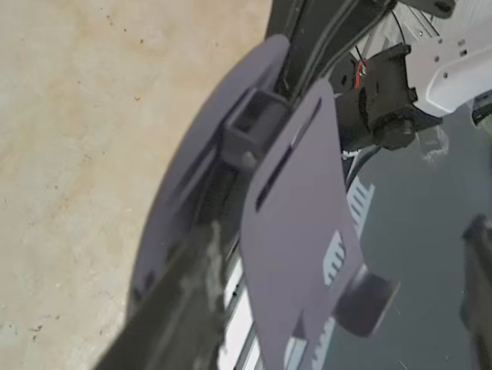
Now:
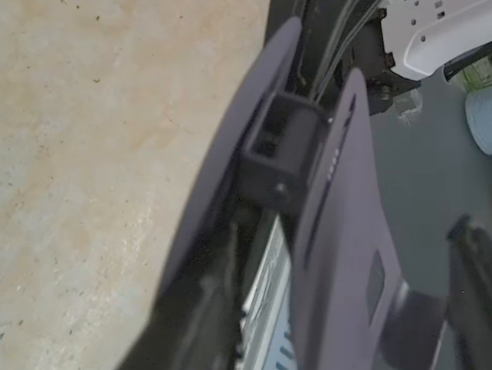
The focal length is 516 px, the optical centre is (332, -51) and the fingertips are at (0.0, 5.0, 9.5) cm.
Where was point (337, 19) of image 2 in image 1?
[318, 39]
